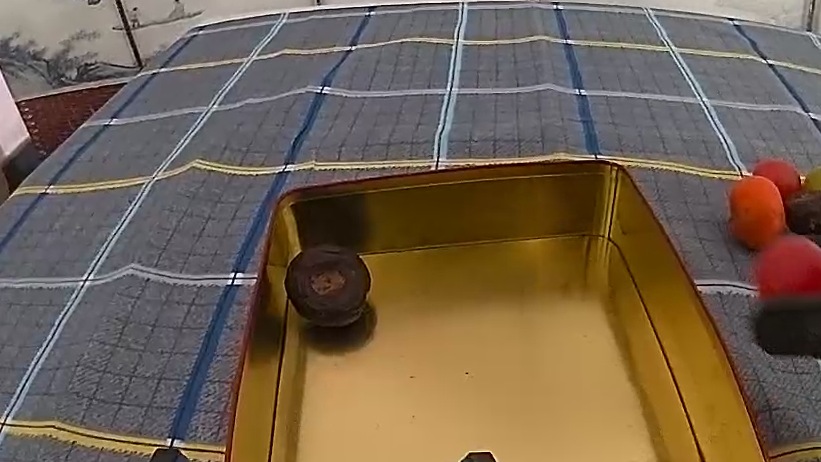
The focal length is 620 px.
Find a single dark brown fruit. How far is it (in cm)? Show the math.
Location: (328, 283)
Edges: (324, 330), (331, 246)
Span in the image = sqrt((331 - 324)**2 + (330 - 246)**2) = 84 px
Physical span ~ 4.0 cm
Depth = focal length * physical span / span in the image = 620 * 4.0 / 84 = 29.5 cm
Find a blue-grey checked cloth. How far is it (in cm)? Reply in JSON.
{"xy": [118, 328], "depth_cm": 32.4}
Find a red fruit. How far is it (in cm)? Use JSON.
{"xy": [798, 268], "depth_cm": 15.0}
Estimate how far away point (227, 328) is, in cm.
31.3
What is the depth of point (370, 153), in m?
0.41
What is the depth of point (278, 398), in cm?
26.5
